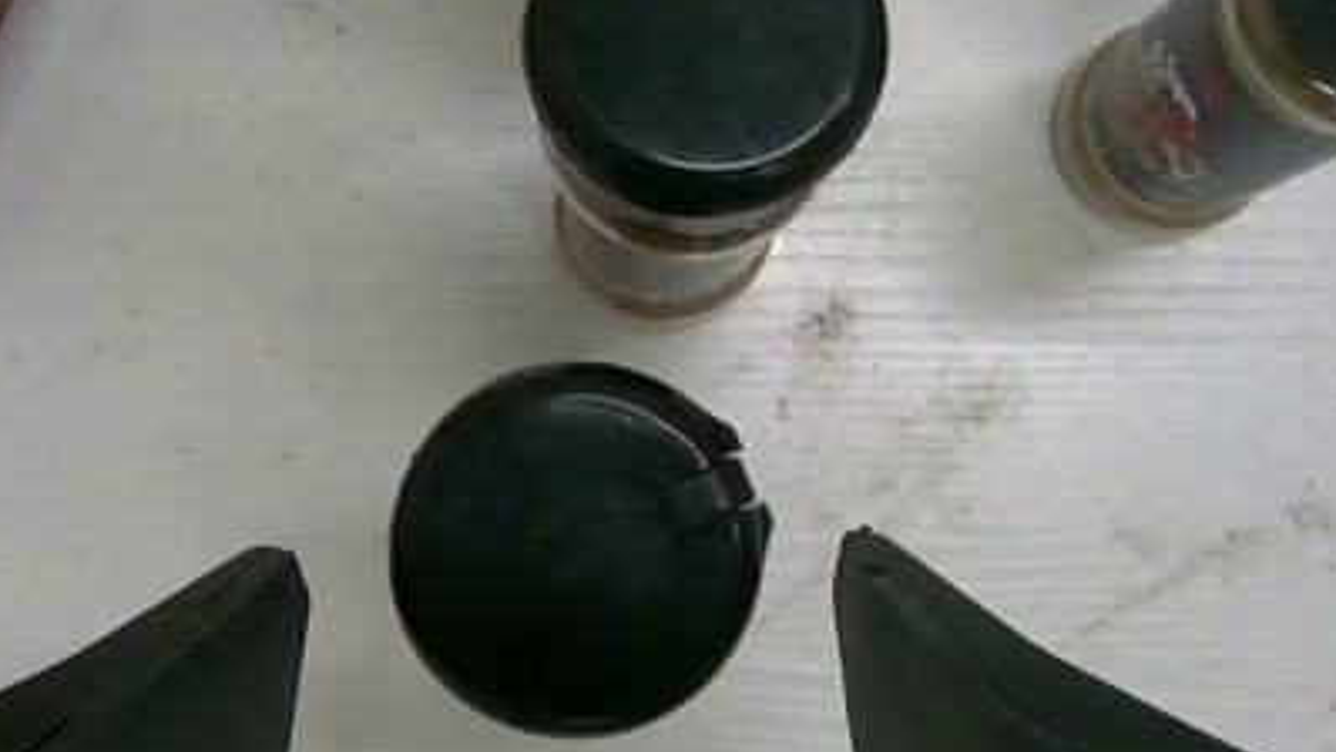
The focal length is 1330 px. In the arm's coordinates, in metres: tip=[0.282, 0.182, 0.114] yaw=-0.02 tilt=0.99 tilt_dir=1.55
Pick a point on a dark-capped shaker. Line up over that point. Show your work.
Dark-capped shaker: at (582, 548)
Going straight down, the gripper lands at: (566, 572)
Offset right in the image ≈ 0.002 m
Offset up in the image ≈ 0.002 m
Image right, in the arm's axes = (cos(yaw), sin(yaw)) = (cos(-0.02), sin(-0.02)) = (1.000, -0.020)
Image up, in the arm's axes = (-sin(yaw), cos(yaw)) = (0.020, 1.000)
Move = offset right · image right + offset up · image up = 0.002 · (1.000, -0.020) + 0.002 · (0.020, 1.000) = (0.002, 0.002) m
Goal = tip + move = (0.282, 0.182) + (0.002, 0.002) = (0.284, 0.184) m
Length of the move = √(0.002² + 0.002²) = 0.003 m
Lined up already (within 0.02 m)? 0.003 < 0.02, so yes
